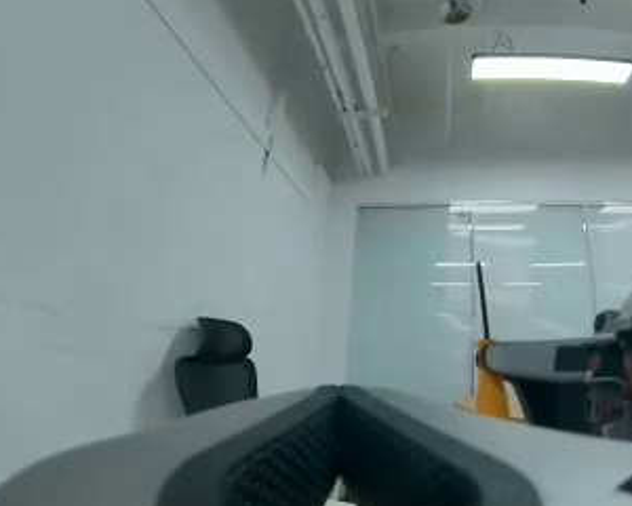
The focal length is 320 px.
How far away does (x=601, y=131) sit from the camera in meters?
2.488

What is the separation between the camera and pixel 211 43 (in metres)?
1.317

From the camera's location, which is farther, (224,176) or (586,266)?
(586,266)

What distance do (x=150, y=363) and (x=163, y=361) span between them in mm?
61

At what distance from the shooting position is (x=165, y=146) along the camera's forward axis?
1.124 meters

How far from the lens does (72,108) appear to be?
2.455 feet

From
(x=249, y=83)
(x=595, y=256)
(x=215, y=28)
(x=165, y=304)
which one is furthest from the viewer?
(x=595, y=256)

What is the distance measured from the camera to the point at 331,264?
2.907 m

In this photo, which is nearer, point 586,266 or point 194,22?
point 194,22

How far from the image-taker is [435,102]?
3.126 metres

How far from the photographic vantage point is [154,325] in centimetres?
109.9

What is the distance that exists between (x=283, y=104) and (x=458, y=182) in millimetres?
1791

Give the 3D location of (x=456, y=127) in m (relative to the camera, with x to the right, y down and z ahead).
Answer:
(1.451, -1.303, 2.966)

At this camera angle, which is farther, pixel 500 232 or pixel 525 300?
pixel 500 232

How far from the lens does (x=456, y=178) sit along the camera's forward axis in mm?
2823

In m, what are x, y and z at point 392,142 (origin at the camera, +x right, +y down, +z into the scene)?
(0.793, -1.151, 3.115)

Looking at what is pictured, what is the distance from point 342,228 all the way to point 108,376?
92.90 inches

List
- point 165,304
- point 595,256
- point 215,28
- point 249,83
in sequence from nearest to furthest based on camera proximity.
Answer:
1. point 165,304
2. point 215,28
3. point 249,83
4. point 595,256

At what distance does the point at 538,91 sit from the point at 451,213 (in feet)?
5.859

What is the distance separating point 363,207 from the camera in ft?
9.865

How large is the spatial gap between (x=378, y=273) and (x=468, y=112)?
1.991 m

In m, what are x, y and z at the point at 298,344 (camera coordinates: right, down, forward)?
(-0.138, 0.690, 2.357)

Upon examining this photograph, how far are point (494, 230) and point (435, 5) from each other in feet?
6.815
